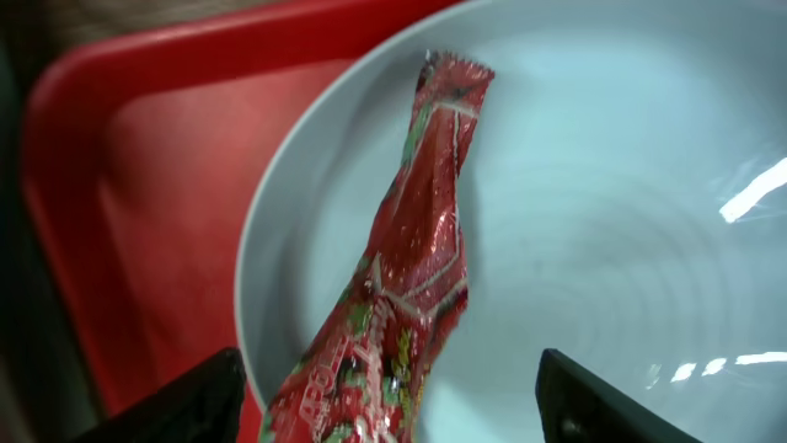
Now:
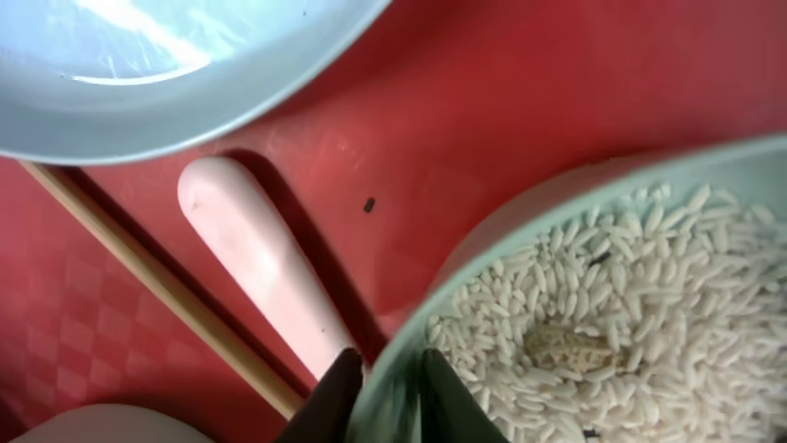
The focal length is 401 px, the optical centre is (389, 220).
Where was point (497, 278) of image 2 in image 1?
out of view
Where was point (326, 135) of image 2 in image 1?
out of view
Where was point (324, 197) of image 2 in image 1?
out of view
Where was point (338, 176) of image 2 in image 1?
out of view
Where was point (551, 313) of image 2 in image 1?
out of view
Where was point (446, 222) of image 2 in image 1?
out of view
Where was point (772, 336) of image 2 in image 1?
out of view
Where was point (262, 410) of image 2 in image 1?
out of view
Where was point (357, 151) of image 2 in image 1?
out of view
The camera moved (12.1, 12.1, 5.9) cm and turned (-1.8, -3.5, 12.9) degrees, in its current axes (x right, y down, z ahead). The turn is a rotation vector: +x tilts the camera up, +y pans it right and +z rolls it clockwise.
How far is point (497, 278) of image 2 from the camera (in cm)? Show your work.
Same point in image 1: out of view, so can't triangulate
Depth by eye ≈ 8.6 cm
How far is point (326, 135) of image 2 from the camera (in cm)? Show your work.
Same point in image 1: out of view, so can't triangulate
Depth by eye ≈ 9.4 cm
